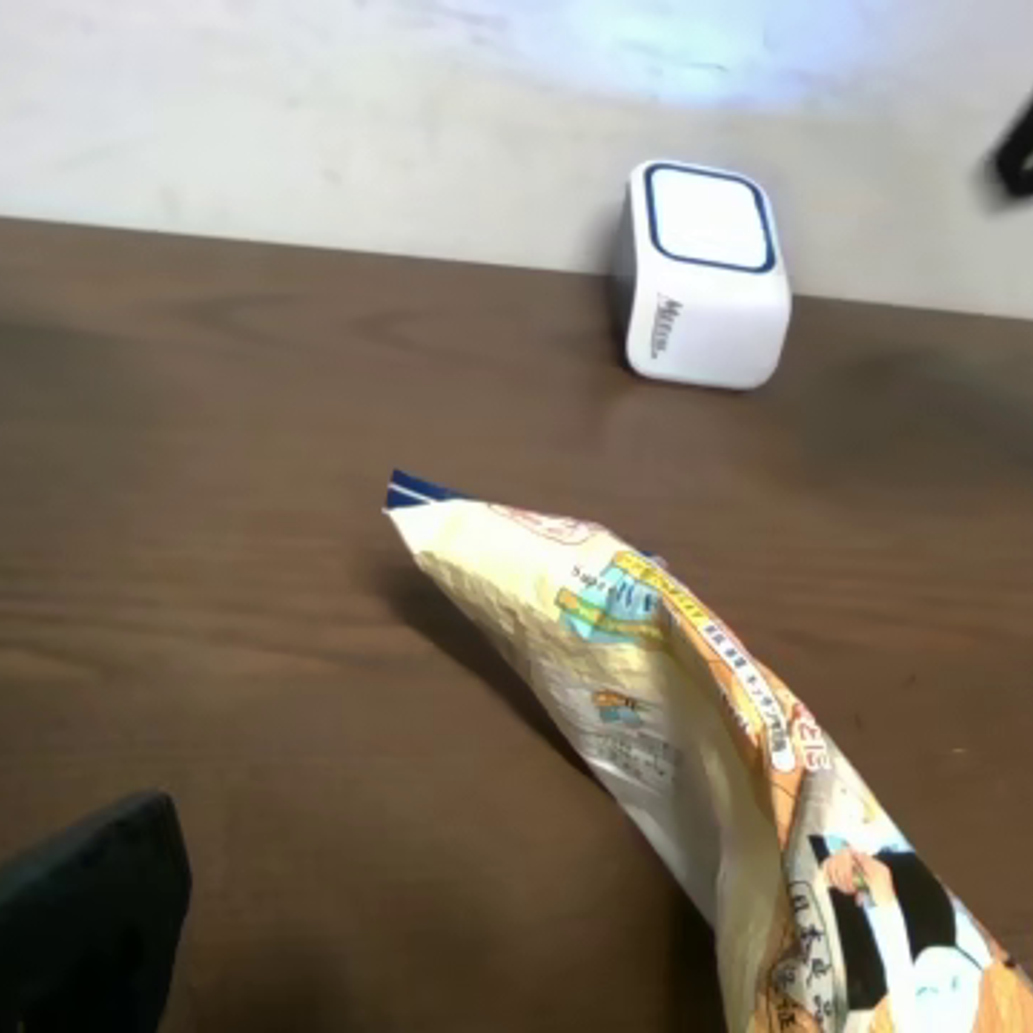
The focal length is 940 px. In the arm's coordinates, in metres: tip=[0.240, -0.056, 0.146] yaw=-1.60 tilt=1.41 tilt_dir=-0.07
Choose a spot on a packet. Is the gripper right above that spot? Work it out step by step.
Packet: at (678, 698)
Where the gripper would land: below the picture
Error right in the picture ≈ 0.035 m
Error up in the picture ≈ 0.111 m
Picture right, in the arm's axes = (cos(yaw), sin(yaw)) = (cos(-1.60), sin(-1.60)) = (-0.029, -1.000)
Picture up, in the arm's axes = (-sin(yaw), cos(yaw)) = (1.000, -0.029)
Move = error right · picture right + error up · picture up = 0.035 · (-0.029, -1.000) + 0.111 · (1.000, -0.029) = (0.110, -0.038) m
Target = tip + move = (0.240, -0.056) + (0.110, -0.038) = (0.350, -0.094) m
Distance to move = √(0.110² + (-0.038)²) = 0.116 m
Lined up (within 0.02 m)? 0.116 ≥ 0.02, so no
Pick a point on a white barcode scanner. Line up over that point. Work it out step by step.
White barcode scanner: at (695, 276)
Where the gripper would land: below the picture
Error right in the picture ≈ 0.058 m
Error up in the picture ≈ 0.415 m
Picture right, in the arm's axes = (cos(yaw), sin(yaw)) = (cos(-1.60), sin(-1.60)) = (-0.029, -1.000)
Picture up, in the arm's axes = (-sin(yaw), cos(yaw)) = (1.000, -0.029)
Move = error right · picture right + error up · picture up = 0.058 · (-0.029, -1.000) + 0.415 · (1.000, -0.029) = (0.413, -0.070) m
Target = tip + move = (0.240, -0.056) + (0.413, -0.070) = (0.653, -0.126) m
Distance to move = √(0.413² + (-0.070)²) = 0.419 m
Lined up already (within 0.02 m)? 0.419 ≥ 0.02, so no
